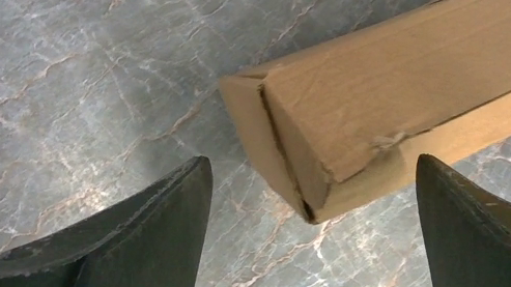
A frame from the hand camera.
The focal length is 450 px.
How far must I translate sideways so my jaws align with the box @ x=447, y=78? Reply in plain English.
Around 4.5 centimetres to the right.
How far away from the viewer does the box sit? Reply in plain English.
14.7 centimetres, roughly.
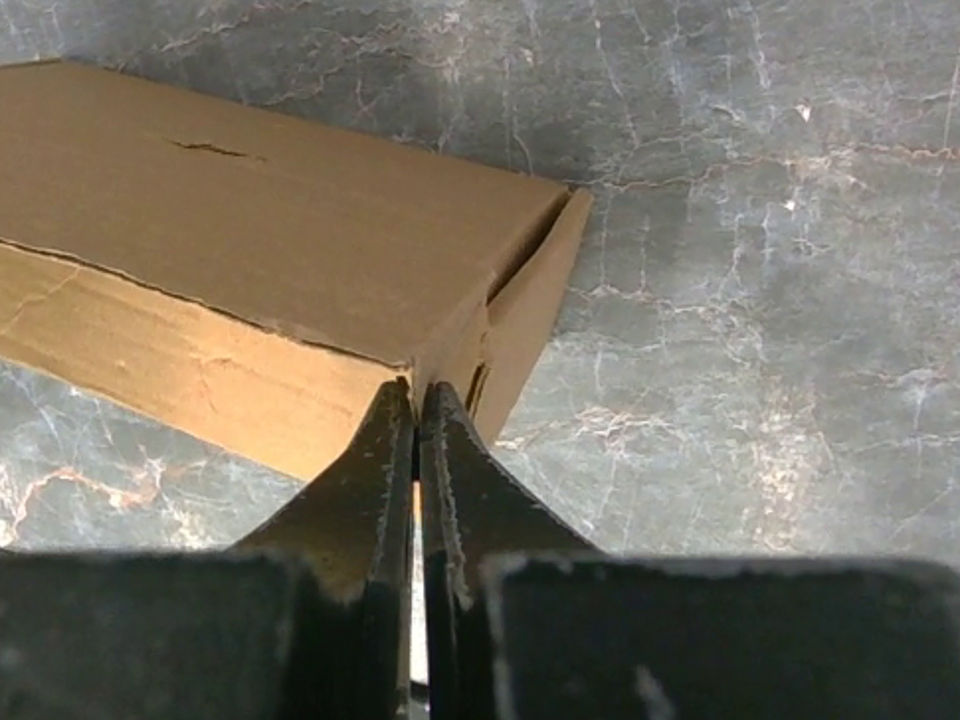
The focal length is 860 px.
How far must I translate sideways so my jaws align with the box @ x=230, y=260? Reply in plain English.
Around 3.6 centimetres to the left.
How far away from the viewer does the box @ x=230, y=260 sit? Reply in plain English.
16.3 centimetres, roughly.
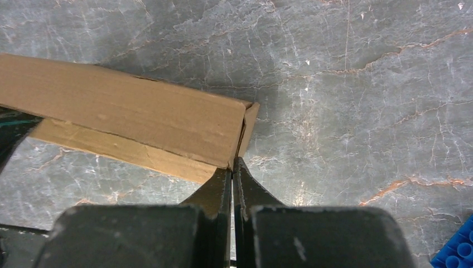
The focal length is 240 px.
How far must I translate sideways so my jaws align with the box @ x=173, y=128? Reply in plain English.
Around 3.1 centimetres to the left.
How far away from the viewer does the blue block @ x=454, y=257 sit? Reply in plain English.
21.8 centimetres, roughly.
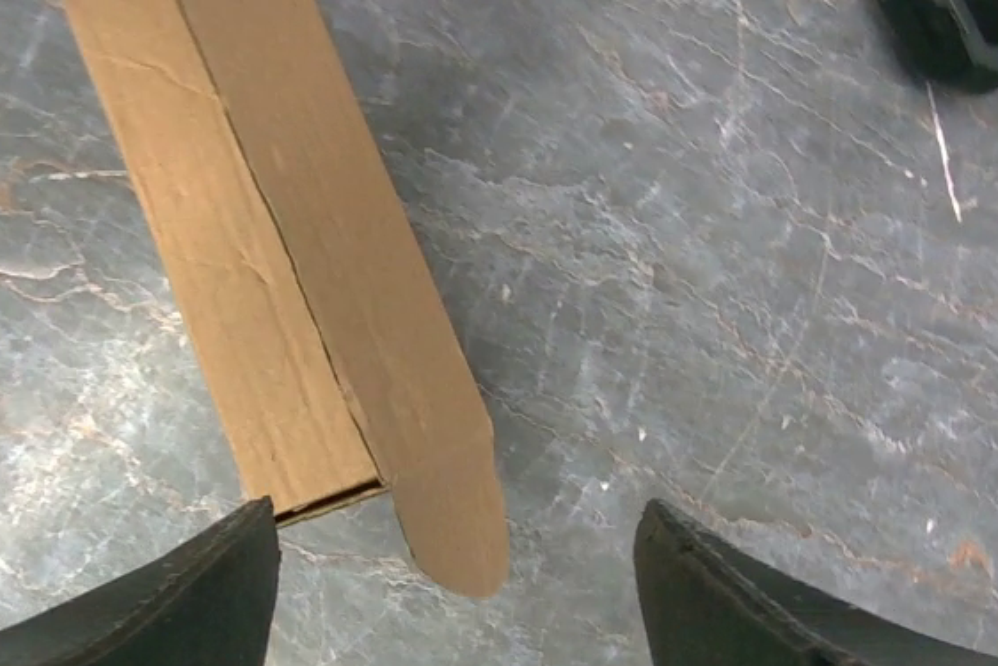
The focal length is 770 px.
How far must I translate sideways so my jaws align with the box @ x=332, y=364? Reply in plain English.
Around 2.8 centimetres to the left.
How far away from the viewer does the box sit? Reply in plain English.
17.2 centimetres, roughly.
